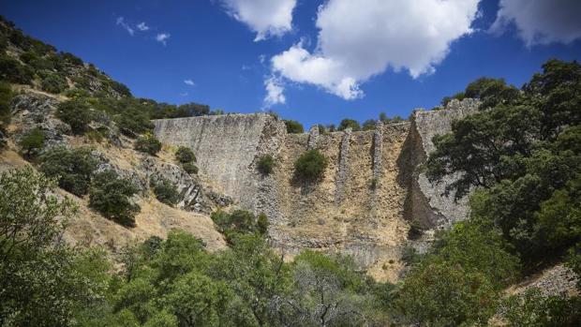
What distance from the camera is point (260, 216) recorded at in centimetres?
3203

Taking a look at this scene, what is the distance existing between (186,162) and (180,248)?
19.5m

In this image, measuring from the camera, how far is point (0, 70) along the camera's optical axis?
1233 inches

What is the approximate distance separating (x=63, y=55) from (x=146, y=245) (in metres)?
42.2

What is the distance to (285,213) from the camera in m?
34.5

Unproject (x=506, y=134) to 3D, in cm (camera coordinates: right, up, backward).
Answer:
(914, 123, -1933)

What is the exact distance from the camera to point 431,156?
22062 millimetres

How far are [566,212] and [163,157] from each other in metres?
27.8

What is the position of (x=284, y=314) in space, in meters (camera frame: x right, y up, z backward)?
(-0.19, -4.61, -13.95)

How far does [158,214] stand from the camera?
26969mm

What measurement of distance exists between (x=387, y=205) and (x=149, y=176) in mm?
16392

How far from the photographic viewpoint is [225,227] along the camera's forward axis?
1152 inches

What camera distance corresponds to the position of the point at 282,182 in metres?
35.8

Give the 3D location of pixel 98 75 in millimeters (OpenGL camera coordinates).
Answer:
(-23699, 10893, -56500)

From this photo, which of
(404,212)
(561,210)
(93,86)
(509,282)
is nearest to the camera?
(561,210)

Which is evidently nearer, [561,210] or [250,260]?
[561,210]

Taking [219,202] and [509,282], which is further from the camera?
[219,202]

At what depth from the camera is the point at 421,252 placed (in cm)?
2644

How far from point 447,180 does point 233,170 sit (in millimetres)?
15506

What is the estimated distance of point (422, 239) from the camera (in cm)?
2814

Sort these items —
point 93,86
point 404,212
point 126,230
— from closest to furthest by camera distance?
point 126,230
point 404,212
point 93,86

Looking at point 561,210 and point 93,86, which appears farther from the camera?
point 93,86

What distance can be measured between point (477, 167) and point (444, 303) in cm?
1088
